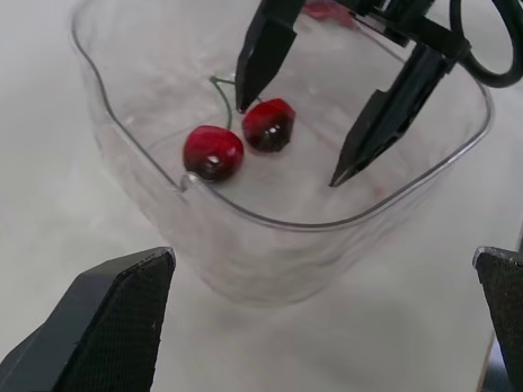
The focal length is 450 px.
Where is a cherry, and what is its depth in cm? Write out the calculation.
Position in the image: (212, 149)
Endpoints: (184, 144), (241, 163)
Apparent span = sqrt((241 - 184)**2 + (163 - 144)**2) = 60 px
Physical span ~ 3.0 cm
Distance from the camera = focal length * physical span / apparent span = 450 * 3.0 / 60 = 22.5 cm
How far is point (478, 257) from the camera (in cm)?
10.5
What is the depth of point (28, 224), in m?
0.195
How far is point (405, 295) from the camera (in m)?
0.210
